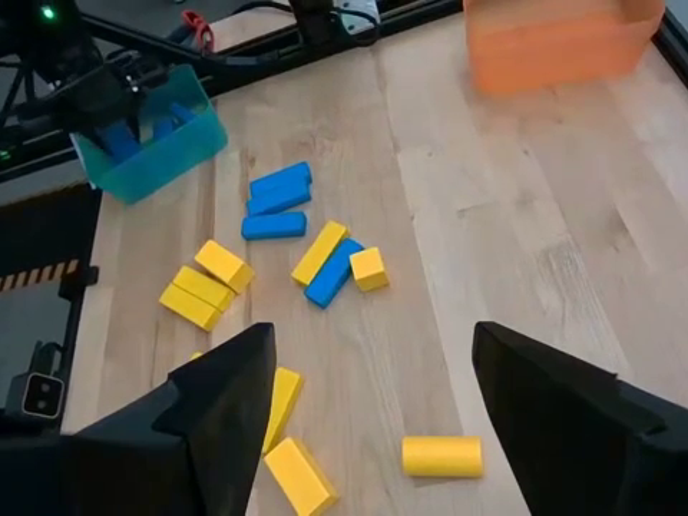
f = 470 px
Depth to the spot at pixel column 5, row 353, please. 165.2 centimetres
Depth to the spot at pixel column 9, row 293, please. 179.9 centimetres
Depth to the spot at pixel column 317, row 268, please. 48.1 centimetres
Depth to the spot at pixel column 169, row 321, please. 51.8 centimetres
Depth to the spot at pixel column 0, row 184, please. 219.3 centimetres
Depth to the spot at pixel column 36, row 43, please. 47.5 centimetres
